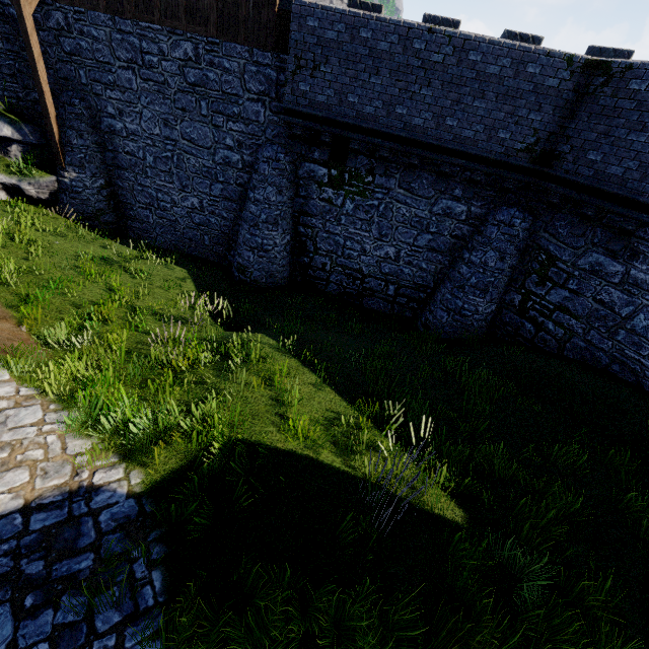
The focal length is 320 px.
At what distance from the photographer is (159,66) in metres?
11.3

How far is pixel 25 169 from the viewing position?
1297 cm

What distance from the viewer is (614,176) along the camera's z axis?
8.12 meters

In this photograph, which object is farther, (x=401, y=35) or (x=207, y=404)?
(x=401, y=35)

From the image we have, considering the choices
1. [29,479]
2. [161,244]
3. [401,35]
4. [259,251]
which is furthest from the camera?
[161,244]

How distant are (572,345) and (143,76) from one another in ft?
55.9

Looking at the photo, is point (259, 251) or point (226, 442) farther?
point (259, 251)

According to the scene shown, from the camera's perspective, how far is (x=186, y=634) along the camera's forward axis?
124 inches

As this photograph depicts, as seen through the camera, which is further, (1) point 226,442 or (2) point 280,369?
(2) point 280,369

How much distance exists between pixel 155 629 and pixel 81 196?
15.7 m

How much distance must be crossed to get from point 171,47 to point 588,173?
13.4m

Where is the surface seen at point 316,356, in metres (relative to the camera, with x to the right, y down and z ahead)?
(-0.20, 0.86, 8.70)

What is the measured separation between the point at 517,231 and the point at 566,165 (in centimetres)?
201

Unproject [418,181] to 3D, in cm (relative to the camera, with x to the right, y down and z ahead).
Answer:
(317, -485, 1096)

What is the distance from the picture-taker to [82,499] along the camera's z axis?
4168 mm

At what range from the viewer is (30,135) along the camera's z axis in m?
12.9

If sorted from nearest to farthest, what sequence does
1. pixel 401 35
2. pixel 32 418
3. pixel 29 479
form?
pixel 29 479, pixel 32 418, pixel 401 35

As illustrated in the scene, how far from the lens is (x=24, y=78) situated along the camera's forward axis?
494 inches

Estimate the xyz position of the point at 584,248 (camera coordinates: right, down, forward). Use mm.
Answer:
(7433, -2159, 9273)

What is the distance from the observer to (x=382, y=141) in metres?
10.3

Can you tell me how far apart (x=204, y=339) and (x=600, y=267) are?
1123 centimetres

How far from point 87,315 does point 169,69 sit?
909cm

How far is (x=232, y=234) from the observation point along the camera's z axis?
1379 centimetres
